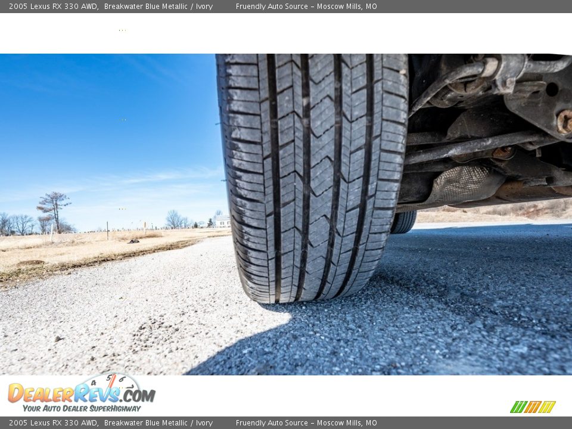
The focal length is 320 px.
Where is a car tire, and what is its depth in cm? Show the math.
Pixel: (311, 168)
Endpoints: (301, 299), (320, 56)
Size in the image = √((320 − 301)² + (299 − 56)²) = 244 px
Actual size ≈ 33.0 cm
Distance from the camera = focal length × actual size / size in the image = 320 × 33.0 / 244 = 43.3 cm
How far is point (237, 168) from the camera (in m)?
0.433
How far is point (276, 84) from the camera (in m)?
0.403
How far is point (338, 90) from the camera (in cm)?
41.3
